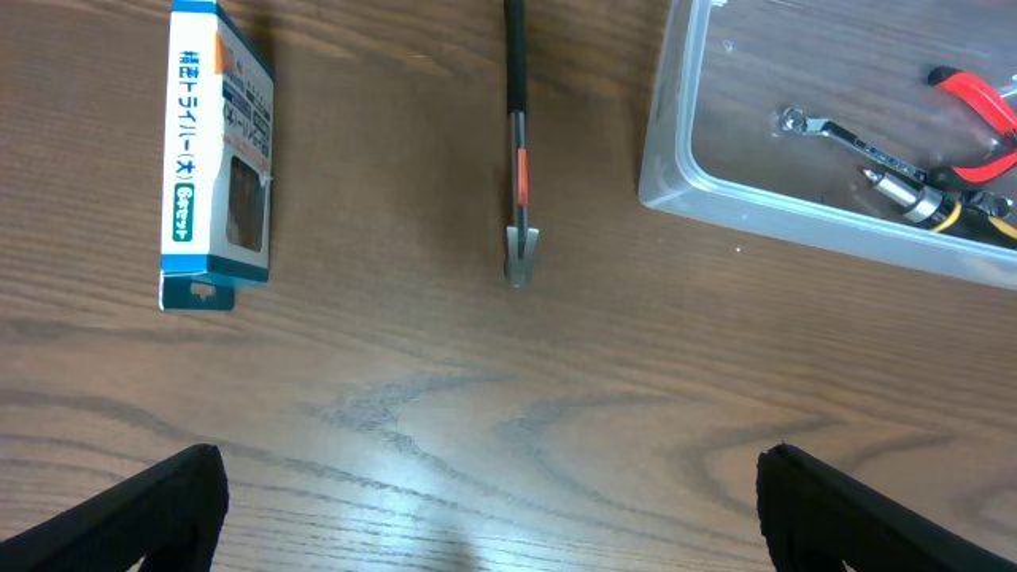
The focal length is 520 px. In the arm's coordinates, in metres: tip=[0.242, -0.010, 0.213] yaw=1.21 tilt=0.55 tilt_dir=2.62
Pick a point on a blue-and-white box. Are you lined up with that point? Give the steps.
Blue-and-white box: pixel (220, 81)
Going straight down, the gripper lands at: (474, 373)
Offset right in the picture ≈ -0.126 m
Offset up in the picture ≈ 0.143 m
Picture right, in the arm's axes = (cos(yaw), sin(yaw)) = (cos(1.21), sin(1.21)) = (0.353, 0.936)
Picture up, in the arm's axes = (-sin(yaw), cos(yaw)) = (-0.936, 0.353)
Move = offset right × picture right + offset up × picture up = -0.126 × (0.353, 0.936) + 0.143 × (-0.936, 0.353) = (-0.178, -0.067) m
Goal = tip + move = (0.242, -0.010) + (-0.178, -0.067) = (0.064, -0.077) m
Distance to move = √((-0.178)² + (-0.067)²) = 0.190 m
Lined up (within 0.02 m)? 0.190 ≥ 0.02, so no
